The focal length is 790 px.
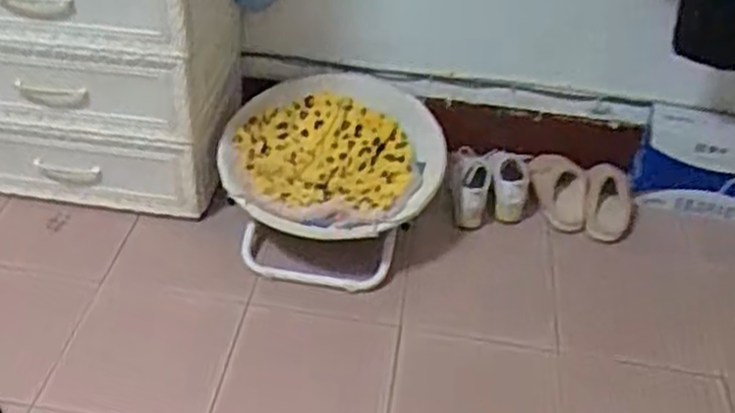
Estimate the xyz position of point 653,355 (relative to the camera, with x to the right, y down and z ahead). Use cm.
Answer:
(53.2, 27.6, 150.0)

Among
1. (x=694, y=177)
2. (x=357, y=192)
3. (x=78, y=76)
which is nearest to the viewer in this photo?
(x=78, y=76)

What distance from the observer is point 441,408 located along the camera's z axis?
1585 mm

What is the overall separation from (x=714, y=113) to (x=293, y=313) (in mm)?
1012

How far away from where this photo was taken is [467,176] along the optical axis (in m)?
1.687

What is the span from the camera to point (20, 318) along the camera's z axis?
165.5cm

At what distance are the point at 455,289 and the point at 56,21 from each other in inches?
34.90

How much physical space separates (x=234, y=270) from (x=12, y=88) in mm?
551

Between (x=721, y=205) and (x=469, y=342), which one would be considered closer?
(x=469, y=342)

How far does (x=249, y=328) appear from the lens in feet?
5.052

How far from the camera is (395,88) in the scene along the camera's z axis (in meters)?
1.719

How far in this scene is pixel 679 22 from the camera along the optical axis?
173.0 centimetres

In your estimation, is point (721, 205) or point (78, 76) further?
point (721, 205)

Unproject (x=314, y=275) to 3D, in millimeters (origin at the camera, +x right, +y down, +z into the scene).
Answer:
(-102, 134, 1532)

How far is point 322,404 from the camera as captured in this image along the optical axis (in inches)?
60.45

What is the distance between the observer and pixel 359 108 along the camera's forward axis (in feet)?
5.449

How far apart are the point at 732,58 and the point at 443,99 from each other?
0.640 metres

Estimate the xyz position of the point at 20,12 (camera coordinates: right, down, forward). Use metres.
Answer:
(-0.603, -0.337, 1.335)

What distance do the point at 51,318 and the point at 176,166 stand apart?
441mm

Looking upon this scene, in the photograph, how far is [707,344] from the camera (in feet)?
5.188

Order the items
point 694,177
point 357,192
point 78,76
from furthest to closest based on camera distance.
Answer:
point 694,177, point 357,192, point 78,76

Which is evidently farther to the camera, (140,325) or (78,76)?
(140,325)

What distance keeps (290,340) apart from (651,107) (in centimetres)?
99.3
